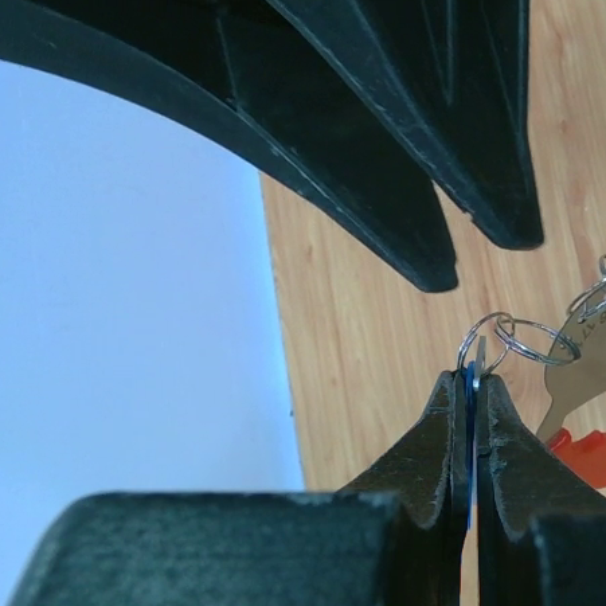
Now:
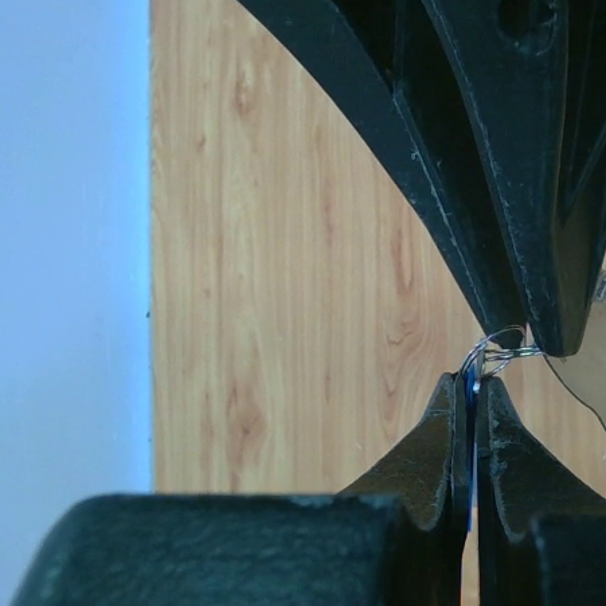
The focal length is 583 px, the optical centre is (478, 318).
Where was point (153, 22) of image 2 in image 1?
hidden
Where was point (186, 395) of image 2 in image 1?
[331, 480]
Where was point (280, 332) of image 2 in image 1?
[399, 405]
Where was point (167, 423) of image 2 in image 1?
hidden
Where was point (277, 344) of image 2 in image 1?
[398, 417]
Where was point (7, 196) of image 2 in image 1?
[168, 332]
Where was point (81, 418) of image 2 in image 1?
hidden
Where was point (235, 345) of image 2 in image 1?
[364, 426]
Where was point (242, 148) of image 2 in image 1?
[341, 247]
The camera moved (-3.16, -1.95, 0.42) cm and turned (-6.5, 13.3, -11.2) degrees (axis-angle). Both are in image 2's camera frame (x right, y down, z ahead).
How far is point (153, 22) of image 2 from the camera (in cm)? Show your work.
Match in image 1: hidden, so can't triangulate
Estimated depth ≈ 61.7 cm
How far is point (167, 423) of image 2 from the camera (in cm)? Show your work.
Match in image 1: hidden, so can't triangulate
Estimated depth ≈ 61.4 cm
